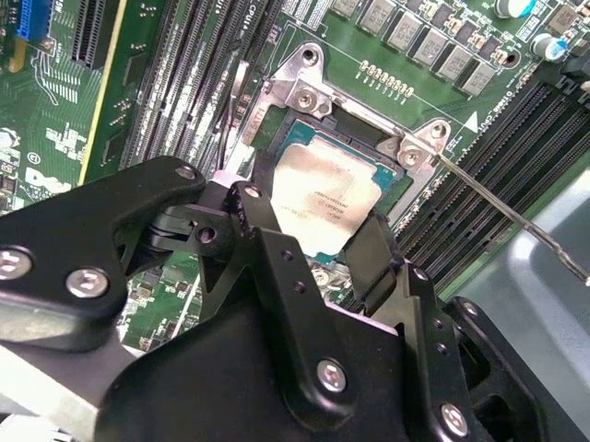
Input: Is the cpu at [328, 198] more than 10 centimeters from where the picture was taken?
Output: Yes.
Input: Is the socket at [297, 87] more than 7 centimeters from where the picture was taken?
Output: Yes.
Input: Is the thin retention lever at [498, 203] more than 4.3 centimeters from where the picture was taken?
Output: Yes.
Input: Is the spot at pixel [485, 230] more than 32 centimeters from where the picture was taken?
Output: No.
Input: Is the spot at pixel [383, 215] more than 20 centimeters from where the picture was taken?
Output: No.
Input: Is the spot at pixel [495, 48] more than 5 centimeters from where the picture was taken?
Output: Yes.
